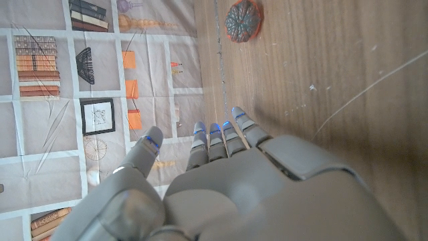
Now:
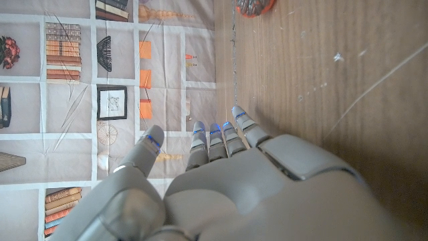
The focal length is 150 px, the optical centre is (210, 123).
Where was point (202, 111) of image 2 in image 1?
[192, 116]
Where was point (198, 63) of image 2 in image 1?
[184, 70]
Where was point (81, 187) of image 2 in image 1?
[71, 206]
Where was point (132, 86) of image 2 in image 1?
[118, 97]
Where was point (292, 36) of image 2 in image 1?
[276, 63]
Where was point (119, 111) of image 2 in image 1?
[106, 124]
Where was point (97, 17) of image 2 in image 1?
[74, 28]
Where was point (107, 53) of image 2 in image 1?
[88, 65]
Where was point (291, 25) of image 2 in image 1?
[274, 54]
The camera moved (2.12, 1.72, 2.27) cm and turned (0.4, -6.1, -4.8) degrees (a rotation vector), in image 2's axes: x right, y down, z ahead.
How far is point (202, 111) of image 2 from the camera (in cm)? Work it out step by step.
In image 1: (192, 116)
Lens distortion: small
With the camera's turn undone = (192, 116) rotated by (-0.4, 6.1, 4.8) degrees = (209, 116)
Shift in x = 209 − 202 = 7 px, too small to triangulate
Depth by eye ≈ 54.9 cm
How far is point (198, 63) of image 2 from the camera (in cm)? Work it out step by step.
In image 1: (184, 70)
Lens distortion: small, but non-square pixels can throw off triangulation
Depth by eye ≈ 54.4 cm
